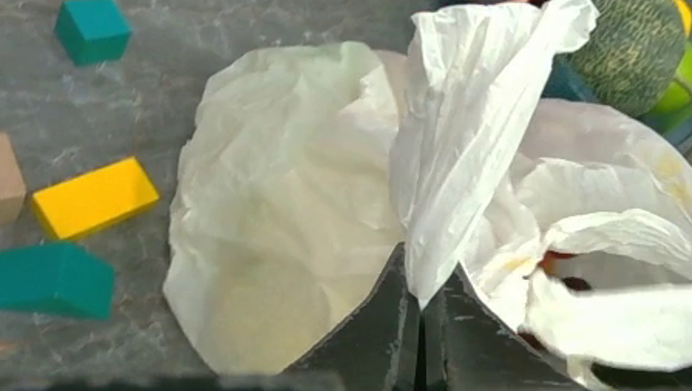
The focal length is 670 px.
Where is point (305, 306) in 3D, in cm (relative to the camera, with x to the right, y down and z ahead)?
(-1.5, 4.4, 27.1)

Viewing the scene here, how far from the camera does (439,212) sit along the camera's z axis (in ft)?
0.36

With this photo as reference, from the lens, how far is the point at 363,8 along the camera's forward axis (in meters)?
0.50

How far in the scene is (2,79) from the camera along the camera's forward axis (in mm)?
347

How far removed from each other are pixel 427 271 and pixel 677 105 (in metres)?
0.51

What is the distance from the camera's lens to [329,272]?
0.856ft

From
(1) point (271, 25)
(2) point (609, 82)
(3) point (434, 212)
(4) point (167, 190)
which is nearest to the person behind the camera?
(3) point (434, 212)

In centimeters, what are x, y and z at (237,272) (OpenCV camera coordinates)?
(-4.5, 3.3, 29.2)

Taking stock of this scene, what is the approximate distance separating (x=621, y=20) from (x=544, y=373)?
472 mm

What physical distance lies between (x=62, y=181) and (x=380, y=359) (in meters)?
0.29

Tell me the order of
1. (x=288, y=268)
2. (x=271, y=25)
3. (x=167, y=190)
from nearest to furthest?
(x=288, y=268) → (x=167, y=190) → (x=271, y=25)

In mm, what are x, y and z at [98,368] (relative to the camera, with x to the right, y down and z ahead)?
(-106, 75, 309)

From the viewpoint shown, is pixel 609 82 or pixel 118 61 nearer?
pixel 118 61

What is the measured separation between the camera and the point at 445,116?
10.9 cm

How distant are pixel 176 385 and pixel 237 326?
0.888ft

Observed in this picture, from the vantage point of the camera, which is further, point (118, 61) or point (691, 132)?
point (691, 132)

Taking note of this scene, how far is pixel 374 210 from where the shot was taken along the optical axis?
0.26 metres

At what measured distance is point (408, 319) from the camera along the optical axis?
0.10 meters

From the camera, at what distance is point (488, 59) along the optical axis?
0.10m

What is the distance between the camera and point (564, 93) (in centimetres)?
44.9

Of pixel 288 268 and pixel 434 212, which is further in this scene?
pixel 288 268

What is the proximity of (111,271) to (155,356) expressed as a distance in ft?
0.14

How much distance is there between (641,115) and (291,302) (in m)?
0.38
